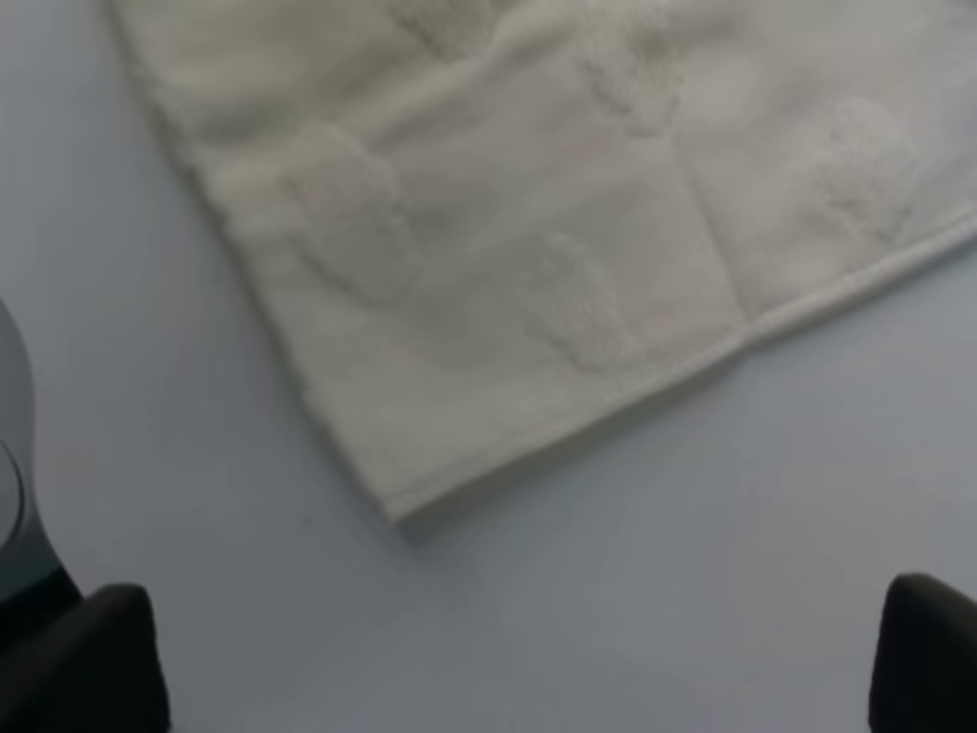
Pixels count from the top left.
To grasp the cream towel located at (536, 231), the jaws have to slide right.
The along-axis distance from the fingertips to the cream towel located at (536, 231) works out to 6.0 inches.
